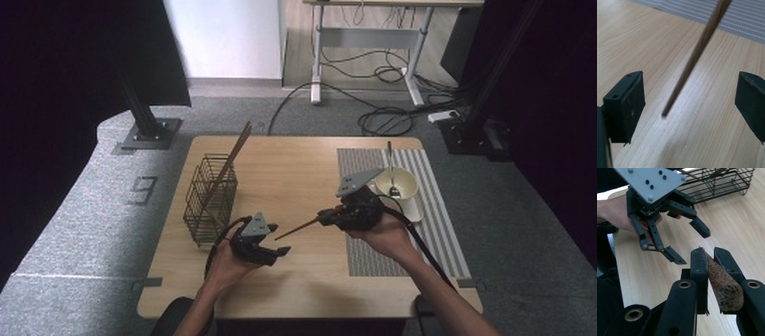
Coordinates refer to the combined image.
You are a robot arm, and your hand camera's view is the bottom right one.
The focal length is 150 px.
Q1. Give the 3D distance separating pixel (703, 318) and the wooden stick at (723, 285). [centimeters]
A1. Close to 22.2 centimeters.

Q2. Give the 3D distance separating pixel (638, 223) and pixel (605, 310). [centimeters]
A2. Close to 21.4 centimeters.

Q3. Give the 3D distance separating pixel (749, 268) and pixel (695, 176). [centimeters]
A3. Close to 31.9 centimeters.

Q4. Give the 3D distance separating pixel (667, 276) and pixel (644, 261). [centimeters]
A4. Close to 6.4 centimeters.

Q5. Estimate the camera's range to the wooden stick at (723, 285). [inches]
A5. 2.7 inches from the camera.

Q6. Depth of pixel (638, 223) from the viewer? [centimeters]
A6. It's about 22.6 centimeters away.

